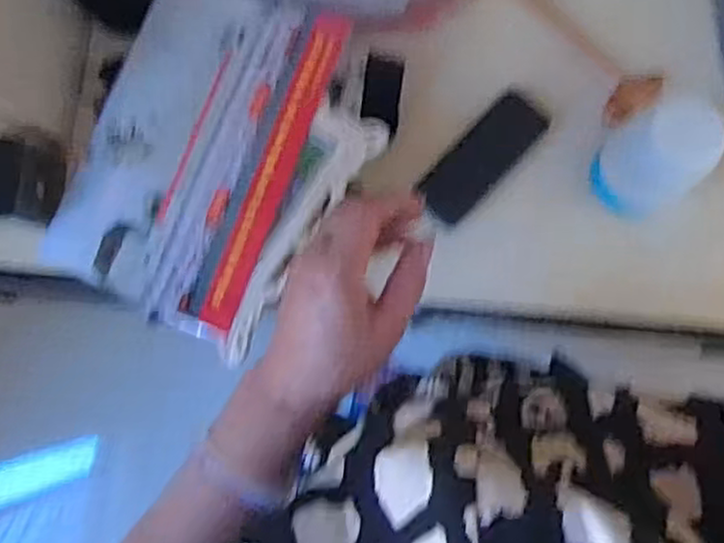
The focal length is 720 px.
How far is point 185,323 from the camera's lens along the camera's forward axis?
621 mm

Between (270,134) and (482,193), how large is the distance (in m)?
0.213

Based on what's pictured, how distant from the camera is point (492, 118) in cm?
70.0

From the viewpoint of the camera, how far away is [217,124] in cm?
64.4

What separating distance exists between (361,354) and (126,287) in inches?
12.49

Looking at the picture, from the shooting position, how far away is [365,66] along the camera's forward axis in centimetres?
67.6

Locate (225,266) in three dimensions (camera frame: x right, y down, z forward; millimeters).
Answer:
(-119, -8, 630)

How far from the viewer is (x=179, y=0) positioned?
2.170 feet

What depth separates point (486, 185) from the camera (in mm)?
700

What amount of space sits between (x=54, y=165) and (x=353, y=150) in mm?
312

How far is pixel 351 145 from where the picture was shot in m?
0.615

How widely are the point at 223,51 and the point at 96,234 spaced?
0.209 metres

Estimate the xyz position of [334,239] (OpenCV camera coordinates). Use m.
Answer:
(-0.016, -0.020, 0.403)

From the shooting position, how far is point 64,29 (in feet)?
2.199

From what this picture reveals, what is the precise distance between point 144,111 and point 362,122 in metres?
0.217

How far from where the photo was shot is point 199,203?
2.111 ft

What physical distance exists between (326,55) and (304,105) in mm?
51

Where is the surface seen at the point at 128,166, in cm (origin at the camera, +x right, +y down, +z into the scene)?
(-22.2, -10.3, 67.3)
